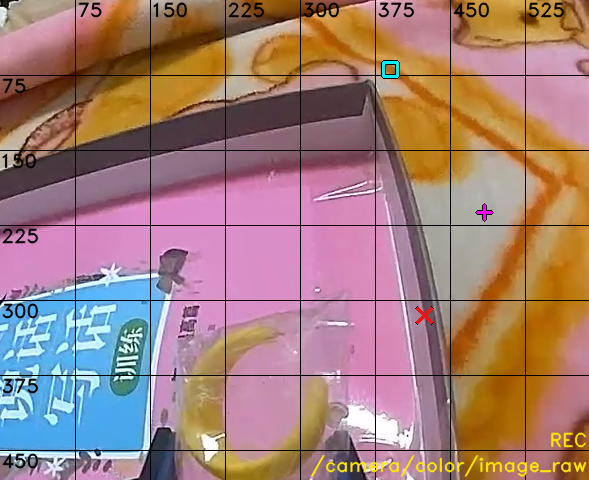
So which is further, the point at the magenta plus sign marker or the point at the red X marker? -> the point at the magenta plus sign marker
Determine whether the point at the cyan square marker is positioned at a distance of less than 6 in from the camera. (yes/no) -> no
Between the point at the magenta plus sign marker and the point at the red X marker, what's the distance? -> roughly 3.2 in
